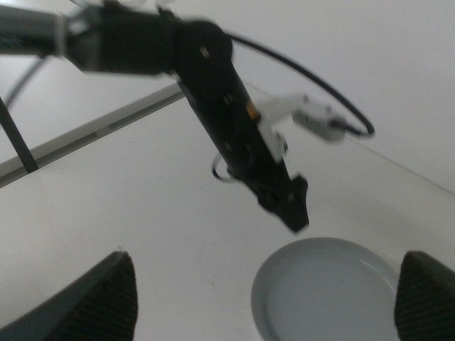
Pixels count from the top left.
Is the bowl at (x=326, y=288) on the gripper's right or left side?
right
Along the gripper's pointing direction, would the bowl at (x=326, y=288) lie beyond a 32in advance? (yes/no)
no
